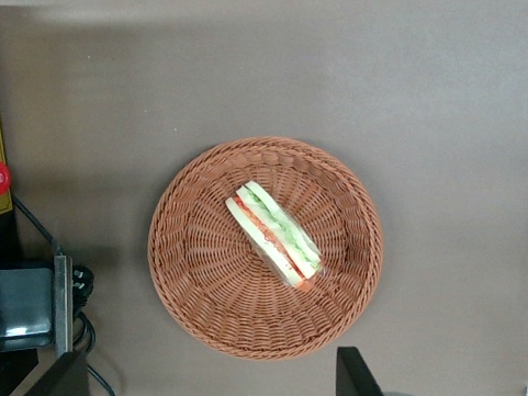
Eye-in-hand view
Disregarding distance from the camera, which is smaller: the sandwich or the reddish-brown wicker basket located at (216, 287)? the sandwich
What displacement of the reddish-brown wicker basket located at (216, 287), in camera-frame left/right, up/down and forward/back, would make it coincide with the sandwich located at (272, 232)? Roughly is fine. right 8 centimeters, up 8 centimeters, back 10 centimeters
